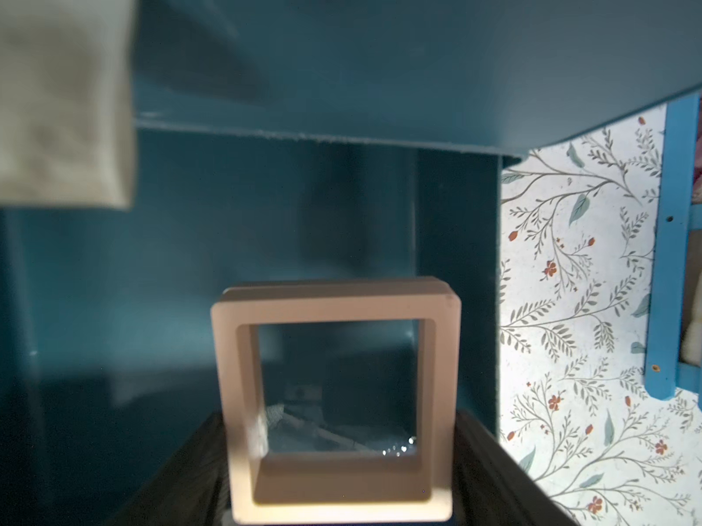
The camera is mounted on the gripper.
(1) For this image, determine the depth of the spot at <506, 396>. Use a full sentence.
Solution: Relative to the camera, the spot at <506, 396> sits at a depth of 9.8 inches.
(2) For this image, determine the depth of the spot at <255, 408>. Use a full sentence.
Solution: Relative to the camera, the spot at <255, 408> sits at a depth of 3.8 inches.
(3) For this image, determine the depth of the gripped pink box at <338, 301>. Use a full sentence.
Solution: Relative to the camera, the gripped pink box at <338, 301> sits at a depth of 3.3 inches.
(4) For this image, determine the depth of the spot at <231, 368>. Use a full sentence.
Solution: Relative to the camera, the spot at <231, 368> sits at a depth of 3.3 inches.
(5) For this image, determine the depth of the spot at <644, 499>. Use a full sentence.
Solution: Relative to the camera, the spot at <644, 499> sits at a depth of 11.0 inches.
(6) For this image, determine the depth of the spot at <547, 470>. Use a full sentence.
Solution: Relative to the camera, the spot at <547, 470> sits at a depth of 10.1 inches.
